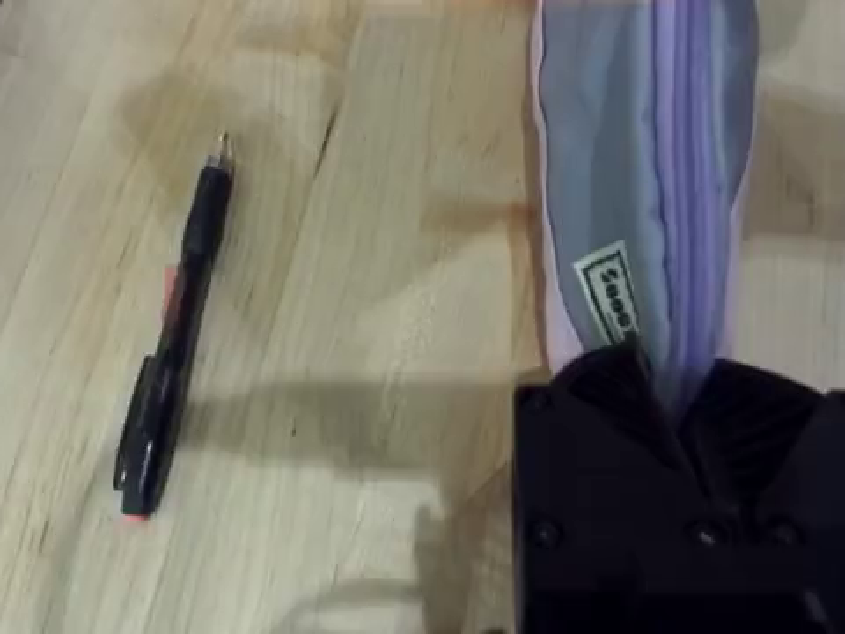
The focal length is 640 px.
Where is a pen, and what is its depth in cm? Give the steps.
Location: (175, 326)
Edges: (129, 514), (224, 135)
Span in the image = √((224 - 129)² + (514 - 135)²) = 391 px
Actual span ≈ 14.6 cm
Distance = focal length × actual span / span in the image = 640 × 14.6 / 391 = 23.9 cm
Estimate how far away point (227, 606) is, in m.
0.219
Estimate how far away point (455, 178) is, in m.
0.265
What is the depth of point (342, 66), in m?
0.270
